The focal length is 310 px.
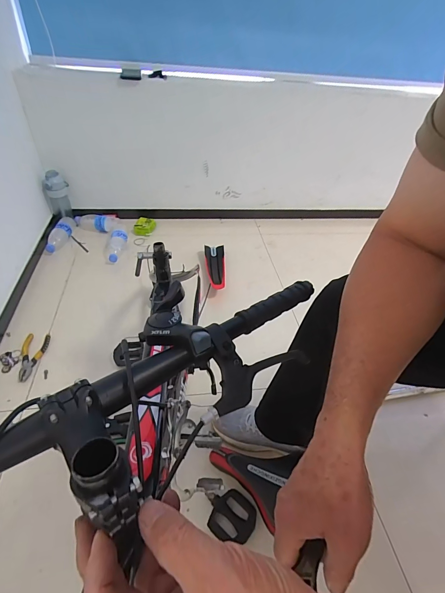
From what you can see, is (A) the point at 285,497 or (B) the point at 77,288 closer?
(A) the point at 285,497

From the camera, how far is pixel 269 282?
4.081ft

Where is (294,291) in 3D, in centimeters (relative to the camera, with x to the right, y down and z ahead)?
(9.0, -0.6, 39.0)

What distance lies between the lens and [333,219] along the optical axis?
5.004 ft

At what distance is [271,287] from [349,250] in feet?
1.477

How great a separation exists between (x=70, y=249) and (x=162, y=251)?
0.781 m

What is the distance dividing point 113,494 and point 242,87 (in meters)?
1.261

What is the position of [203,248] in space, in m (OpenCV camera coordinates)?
(-0.080, -0.201, 1.315)

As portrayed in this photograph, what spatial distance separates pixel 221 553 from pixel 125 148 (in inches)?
59.86

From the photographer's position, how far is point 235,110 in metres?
1.170

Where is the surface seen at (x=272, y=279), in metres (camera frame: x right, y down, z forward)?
(0.201, -0.067, 1.263)

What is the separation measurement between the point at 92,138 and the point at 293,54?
859 mm

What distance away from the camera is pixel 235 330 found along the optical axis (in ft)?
1.112

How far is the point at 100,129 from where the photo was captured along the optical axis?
1.243 m

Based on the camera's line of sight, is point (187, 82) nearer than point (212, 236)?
Yes

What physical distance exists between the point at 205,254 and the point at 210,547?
115.1 cm

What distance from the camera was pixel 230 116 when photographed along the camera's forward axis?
1.198 meters

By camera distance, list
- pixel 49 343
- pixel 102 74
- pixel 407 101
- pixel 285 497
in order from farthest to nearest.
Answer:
pixel 407 101 > pixel 102 74 > pixel 49 343 > pixel 285 497

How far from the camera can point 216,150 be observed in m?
1.315

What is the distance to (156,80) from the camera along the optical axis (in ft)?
3.525

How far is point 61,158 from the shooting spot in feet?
4.446

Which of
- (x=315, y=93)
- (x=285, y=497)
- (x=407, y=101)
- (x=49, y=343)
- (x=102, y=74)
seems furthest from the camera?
(x=407, y=101)

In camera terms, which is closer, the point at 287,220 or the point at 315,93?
the point at 315,93
